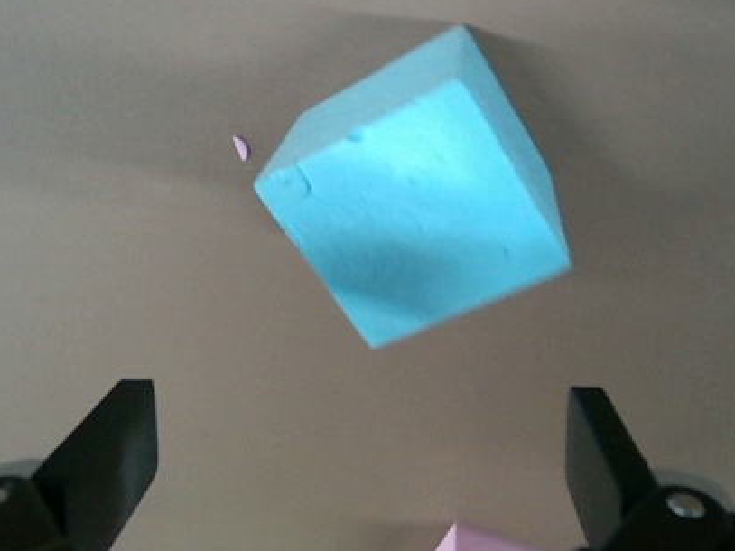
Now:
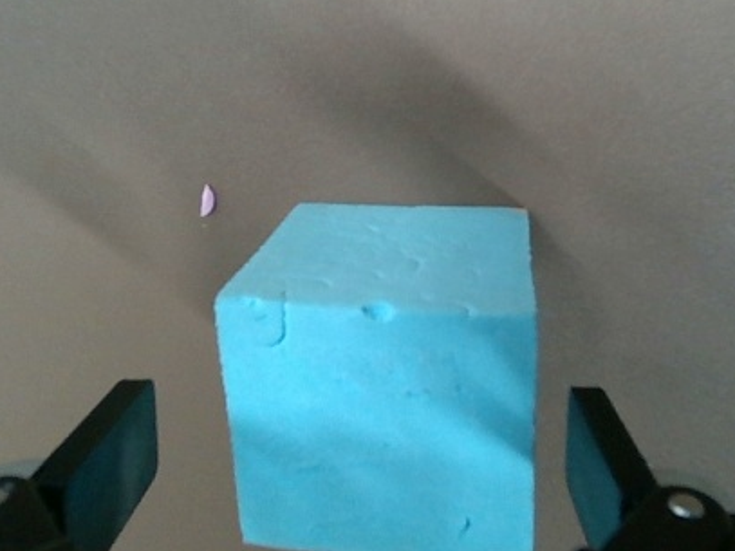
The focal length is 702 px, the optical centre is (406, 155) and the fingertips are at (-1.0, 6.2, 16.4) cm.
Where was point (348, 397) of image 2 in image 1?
[374, 204]
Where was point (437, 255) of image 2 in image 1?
[395, 83]
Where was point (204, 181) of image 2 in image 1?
[232, 133]
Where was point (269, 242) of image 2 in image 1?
[285, 141]
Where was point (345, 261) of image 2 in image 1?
[334, 121]
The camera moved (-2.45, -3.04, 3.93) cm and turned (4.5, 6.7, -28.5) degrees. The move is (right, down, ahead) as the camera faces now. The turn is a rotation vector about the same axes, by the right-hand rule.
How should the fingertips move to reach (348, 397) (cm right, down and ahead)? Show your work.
Match in image 1: (374, 204)
Lens distortion: small
With the camera's turn undone = (374, 204) rotated by (-4.5, -6.7, 28.5) degrees = (260, 217)
Disparity in y = 217 − 397 = -180 px
Pixels from centre = 217 − 155 = 62 px
Depth = (focal length × move down − pixels from centre × move ahead) / disparity = (702 × (-3.04) − 62 × 3.93) / (-180) = (-2134.08 − 243.66) / (-180) = -2377.74 / (-180) = 13.2 cm
Right of the camera = (x − centre x) × depth / focal length = (348 − 406) × 13.2 / 702 = -1.1 cm
Down from the camera = (y − centre y) × depth / focal length = (397 − 155) × 13.2 / 702 = 4.6 cm
Offset = (right, down, depth) − fingertips = (-1.1, 4.6, 13.2) − (-1.0, 6.2, 16.4) = (-0.1, -1.6, -3.2) cm
Between the fingers? no
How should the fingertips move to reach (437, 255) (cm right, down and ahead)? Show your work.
Match in image 1: (395, 83)
Lens distortion: small
With the camera's turn undone = (395, 83) rotated by (-4.5, -6.7, 28.5) degrees = (338, 119)
Disparity in y = 119 − 255 = -136 px
Pixels from centre = 119 − 155 = -36 px
Depth = (focal length × move down − pixels from centre × move ahead) / disparity = (702 × (-3.04) − (-36) × 3.93) / (-136) = (-2134.08 − (-141.48)) / (-136) = -1992.6 / (-136) = 14.7 cm
Right of the camera = (x − centre x) × depth / focal length = (437 − 406) × 14.7 / 702 = 0.6 cm
Down from the camera = (y − centre y) × depth / focal length = (255 − 155) × 14.7 / 702 = 2.1 cm
Offset = (right, down, depth) − fingertips = (0.6, 2.1, 14.7) − (-1.0, 6.2, 16.4) = (1.6, -4.1, -1.7) cm
Between the fingers? no
